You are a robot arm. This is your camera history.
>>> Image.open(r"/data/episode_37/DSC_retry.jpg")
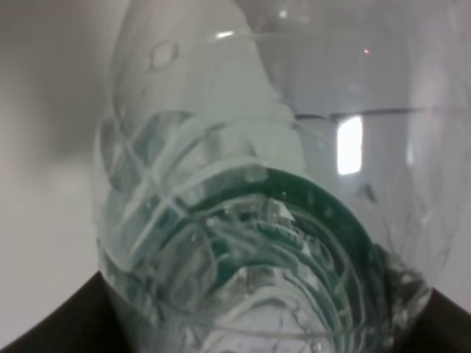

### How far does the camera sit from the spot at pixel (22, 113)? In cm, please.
roughly 20.8 cm

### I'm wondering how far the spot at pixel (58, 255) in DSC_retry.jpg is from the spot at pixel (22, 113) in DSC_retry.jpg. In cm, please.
roughly 7.6 cm

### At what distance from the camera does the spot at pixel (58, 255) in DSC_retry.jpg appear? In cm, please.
roughly 23.6 cm

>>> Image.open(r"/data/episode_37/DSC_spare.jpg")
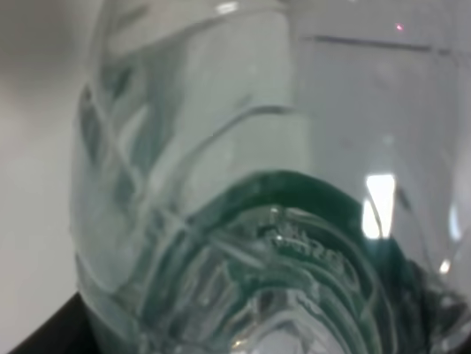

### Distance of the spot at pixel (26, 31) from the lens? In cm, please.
roughly 20.9 cm

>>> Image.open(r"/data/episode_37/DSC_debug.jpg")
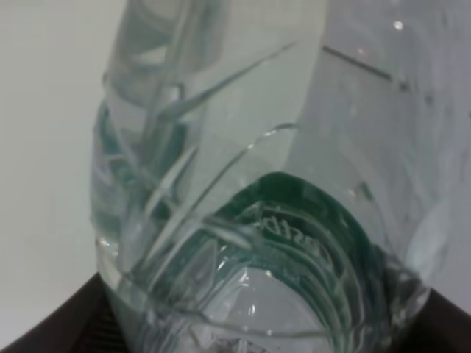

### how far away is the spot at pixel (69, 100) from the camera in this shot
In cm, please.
roughly 25.0 cm

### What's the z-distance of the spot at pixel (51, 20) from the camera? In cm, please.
roughly 22.4 cm

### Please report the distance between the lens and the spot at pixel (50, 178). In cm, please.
roughly 25.4 cm

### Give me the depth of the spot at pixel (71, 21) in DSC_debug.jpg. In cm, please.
roughly 23.3 cm

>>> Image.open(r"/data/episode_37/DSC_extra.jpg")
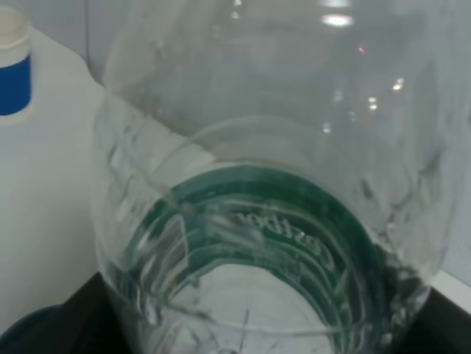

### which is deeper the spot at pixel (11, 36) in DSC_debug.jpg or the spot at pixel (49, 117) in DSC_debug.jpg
the spot at pixel (49, 117) in DSC_debug.jpg

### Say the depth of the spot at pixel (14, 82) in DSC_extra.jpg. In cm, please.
roughly 46.1 cm

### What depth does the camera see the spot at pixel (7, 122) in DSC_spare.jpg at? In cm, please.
roughly 21.5 cm

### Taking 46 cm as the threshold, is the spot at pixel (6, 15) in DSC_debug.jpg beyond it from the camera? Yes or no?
no

